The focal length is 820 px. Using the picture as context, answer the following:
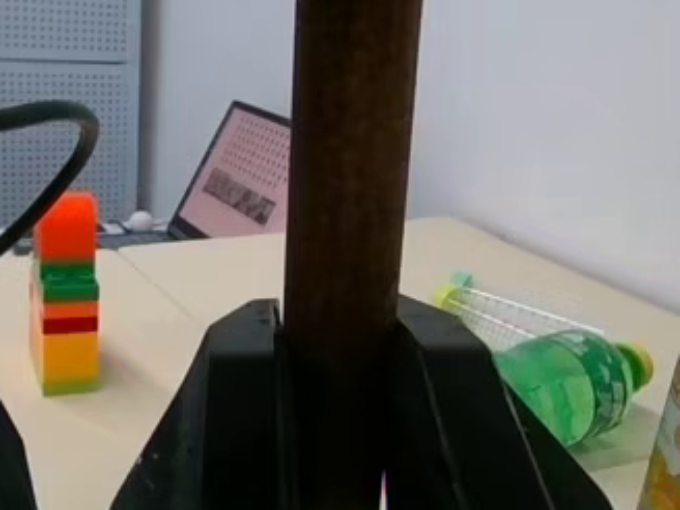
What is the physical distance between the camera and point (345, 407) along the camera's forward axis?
85 mm

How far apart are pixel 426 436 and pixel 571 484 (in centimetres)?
1.2

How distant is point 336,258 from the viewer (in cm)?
8.2

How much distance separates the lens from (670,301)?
72.5 cm

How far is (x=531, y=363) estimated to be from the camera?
1.461ft

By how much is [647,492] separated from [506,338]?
0.211m

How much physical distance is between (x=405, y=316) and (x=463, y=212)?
2.798ft

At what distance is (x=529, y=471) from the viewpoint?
0.223 feet

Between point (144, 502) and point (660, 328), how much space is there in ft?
2.168

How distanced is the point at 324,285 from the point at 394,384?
1.2cm

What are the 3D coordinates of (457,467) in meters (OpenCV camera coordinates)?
(0.009, 0.017, 0.067)

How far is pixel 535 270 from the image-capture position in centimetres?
78.2

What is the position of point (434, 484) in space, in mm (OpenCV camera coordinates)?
(7, 19, 68)

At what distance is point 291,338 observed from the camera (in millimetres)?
86

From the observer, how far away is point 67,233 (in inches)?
17.56

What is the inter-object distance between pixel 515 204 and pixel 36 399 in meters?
0.561

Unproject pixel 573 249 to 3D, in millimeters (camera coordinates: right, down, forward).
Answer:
(219, -5, 809)

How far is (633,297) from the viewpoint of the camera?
2.435ft
